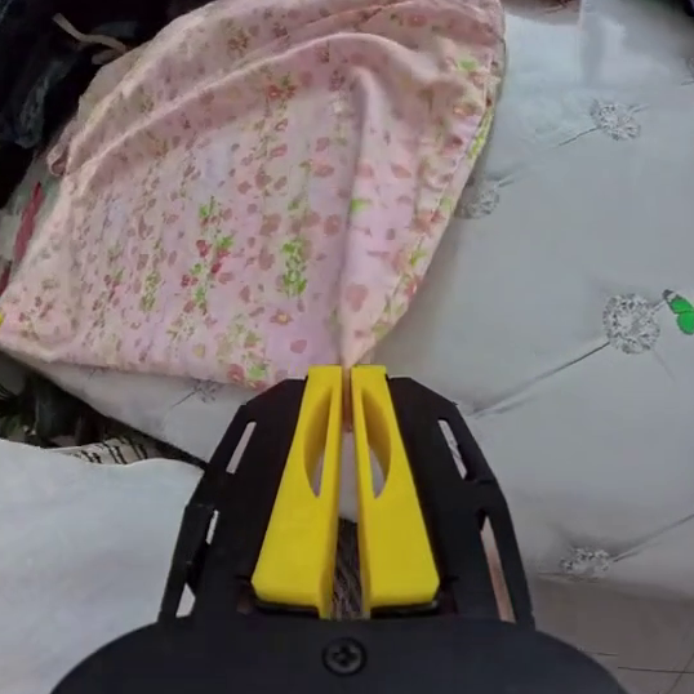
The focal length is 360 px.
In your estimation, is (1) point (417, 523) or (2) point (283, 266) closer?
(1) point (417, 523)

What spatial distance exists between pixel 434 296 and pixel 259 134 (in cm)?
25.6

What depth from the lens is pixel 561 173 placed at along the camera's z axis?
21.7 centimetres

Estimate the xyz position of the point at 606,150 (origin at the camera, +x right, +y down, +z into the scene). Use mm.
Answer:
(188, -145, 204)

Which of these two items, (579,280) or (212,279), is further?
(212,279)

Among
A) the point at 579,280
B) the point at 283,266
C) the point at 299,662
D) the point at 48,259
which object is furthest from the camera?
the point at 48,259

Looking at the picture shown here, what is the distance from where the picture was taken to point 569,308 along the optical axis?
20.7 cm

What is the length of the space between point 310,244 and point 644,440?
27.8cm

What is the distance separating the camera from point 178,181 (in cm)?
39.3

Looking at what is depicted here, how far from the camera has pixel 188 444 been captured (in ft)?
1.09

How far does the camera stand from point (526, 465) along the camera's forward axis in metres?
0.20

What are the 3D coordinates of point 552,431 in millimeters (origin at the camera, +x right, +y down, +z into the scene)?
(128, 50, 200)

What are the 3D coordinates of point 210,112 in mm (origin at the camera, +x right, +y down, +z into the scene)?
(-158, -283, 369)

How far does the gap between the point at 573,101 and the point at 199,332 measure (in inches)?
15.00

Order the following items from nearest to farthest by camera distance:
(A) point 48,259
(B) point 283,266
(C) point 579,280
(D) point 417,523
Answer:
1. (D) point 417,523
2. (C) point 579,280
3. (B) point 283,266
4. (A) point 48,259

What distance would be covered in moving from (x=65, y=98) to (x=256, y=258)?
1.01 m

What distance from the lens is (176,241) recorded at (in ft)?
1.25

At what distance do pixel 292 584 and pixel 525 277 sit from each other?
0.23 m

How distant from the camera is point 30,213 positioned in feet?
2.46

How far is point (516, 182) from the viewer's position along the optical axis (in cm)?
23.1

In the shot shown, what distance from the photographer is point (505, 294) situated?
226 mm

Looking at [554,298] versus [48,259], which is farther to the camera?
[48,259]

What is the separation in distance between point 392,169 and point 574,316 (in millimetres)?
159
